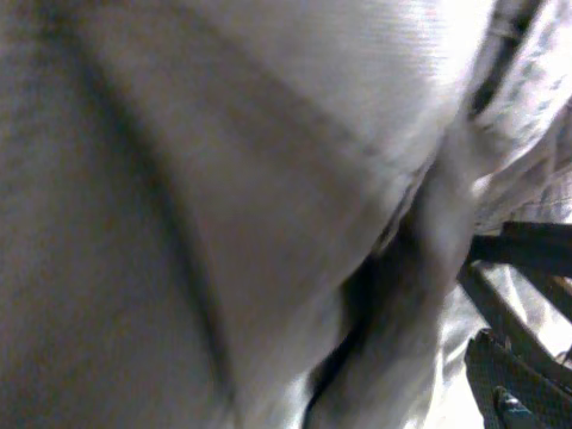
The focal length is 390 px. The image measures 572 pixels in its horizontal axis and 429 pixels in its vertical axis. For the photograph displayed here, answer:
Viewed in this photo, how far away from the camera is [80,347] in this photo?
0.286ft

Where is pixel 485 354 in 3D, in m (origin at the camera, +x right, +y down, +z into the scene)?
(0.046, 0.032, 0.088)

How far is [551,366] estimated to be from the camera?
0.404 ft

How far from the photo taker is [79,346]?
8.7cm

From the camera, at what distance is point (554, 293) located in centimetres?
15.7

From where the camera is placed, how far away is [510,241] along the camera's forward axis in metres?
0.138

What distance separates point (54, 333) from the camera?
84mm

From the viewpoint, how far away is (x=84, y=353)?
3.44 inches

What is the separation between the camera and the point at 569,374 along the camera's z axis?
4.64 inches

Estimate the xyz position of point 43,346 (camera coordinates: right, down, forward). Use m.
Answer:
(-0.053, 0.029, 0.083)

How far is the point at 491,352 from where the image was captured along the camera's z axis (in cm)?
8.5
